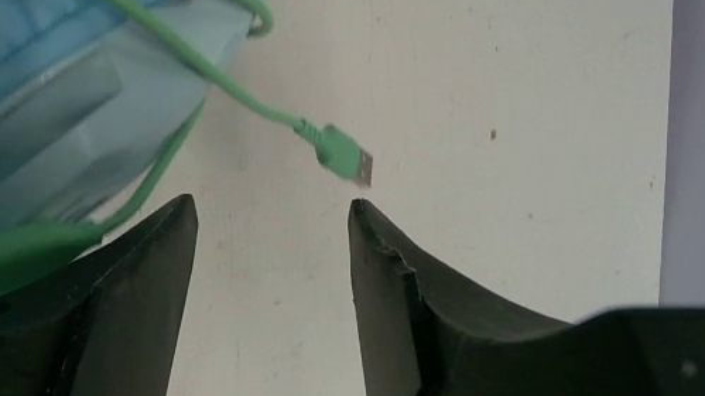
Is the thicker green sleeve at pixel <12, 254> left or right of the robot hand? Left.
